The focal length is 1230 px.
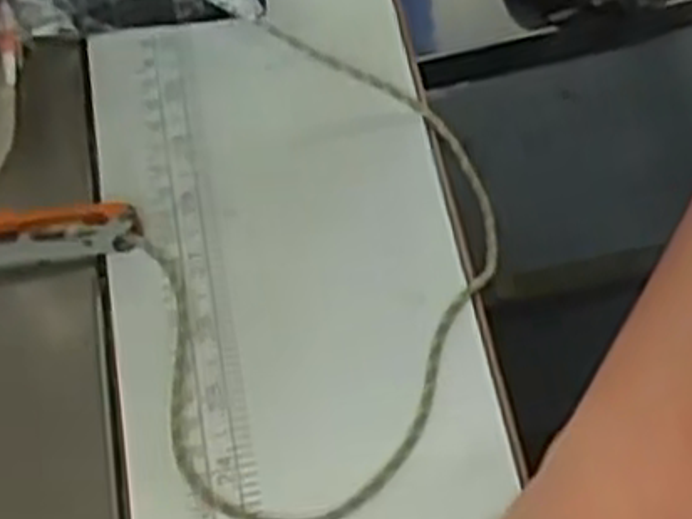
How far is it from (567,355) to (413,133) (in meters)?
0.613

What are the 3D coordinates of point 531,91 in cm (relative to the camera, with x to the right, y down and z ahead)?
(18.0, -16.3, 118.2)

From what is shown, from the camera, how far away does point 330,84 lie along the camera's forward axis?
0.437m

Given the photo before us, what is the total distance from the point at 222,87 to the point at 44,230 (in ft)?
0.276

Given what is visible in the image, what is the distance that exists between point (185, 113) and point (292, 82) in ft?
0.144

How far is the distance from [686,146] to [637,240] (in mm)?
114

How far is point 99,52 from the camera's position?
47.4cm

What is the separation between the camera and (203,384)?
1.293ft

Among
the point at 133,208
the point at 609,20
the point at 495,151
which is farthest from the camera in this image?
the point at 495,151

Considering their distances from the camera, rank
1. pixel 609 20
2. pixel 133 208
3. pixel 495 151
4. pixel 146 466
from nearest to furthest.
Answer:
pixel 146 466 < pixel 133 208 < pixel 609 20 < pixel 495 151

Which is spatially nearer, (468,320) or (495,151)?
(468,320)

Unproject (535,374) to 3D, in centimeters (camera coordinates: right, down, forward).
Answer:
(15.7, 9.5, 100.8)

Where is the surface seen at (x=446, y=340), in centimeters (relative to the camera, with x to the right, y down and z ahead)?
(3.2, 2.6, 38.6)

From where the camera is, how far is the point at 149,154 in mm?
445

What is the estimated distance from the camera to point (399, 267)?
420 millimetres

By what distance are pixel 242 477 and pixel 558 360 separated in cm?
66.4

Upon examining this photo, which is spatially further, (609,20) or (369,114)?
(609,20)

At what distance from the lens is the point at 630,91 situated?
48.88 inches

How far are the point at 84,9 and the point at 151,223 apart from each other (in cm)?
9.7

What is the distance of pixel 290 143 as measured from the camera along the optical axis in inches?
17.45

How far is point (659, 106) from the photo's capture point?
127.1 cm

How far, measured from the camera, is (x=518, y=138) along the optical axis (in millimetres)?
1208

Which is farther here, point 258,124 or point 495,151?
point 495,151
